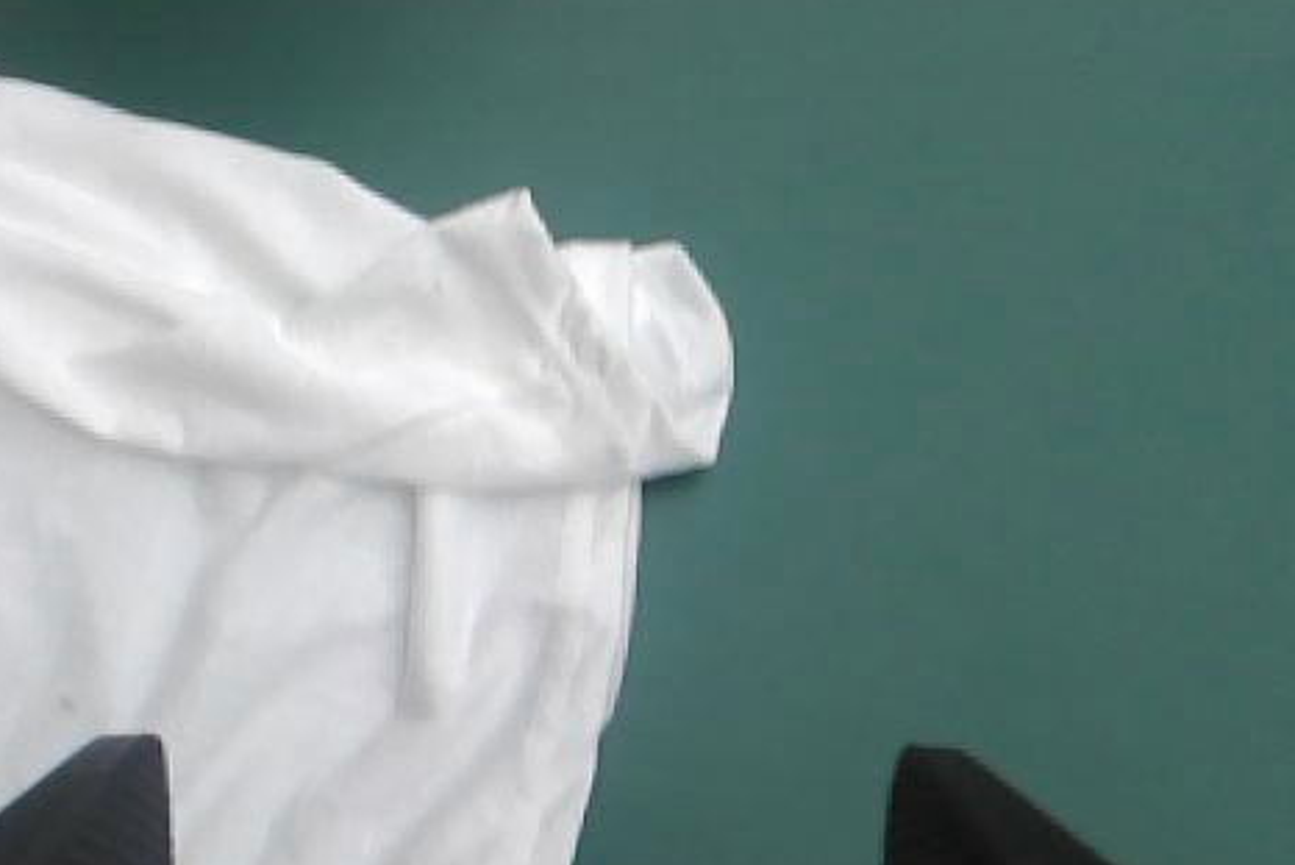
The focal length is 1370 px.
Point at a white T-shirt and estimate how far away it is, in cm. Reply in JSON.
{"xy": [62, 418], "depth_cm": 39.1}
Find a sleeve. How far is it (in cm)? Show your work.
Location: (198, 293)
Opposite edges: (81, 427), (184, 130)
Apparent size = sqrt((184 - 81)**2 + (427 - 130)**2) = 314 px
Real size ~ 9.7 cm
Depth = focal length * real size / apparent size = 1370 * 9.7 / 314 = 42.3 cm
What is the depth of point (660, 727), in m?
0.379
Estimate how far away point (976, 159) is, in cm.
42.6
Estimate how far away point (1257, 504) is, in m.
0.401
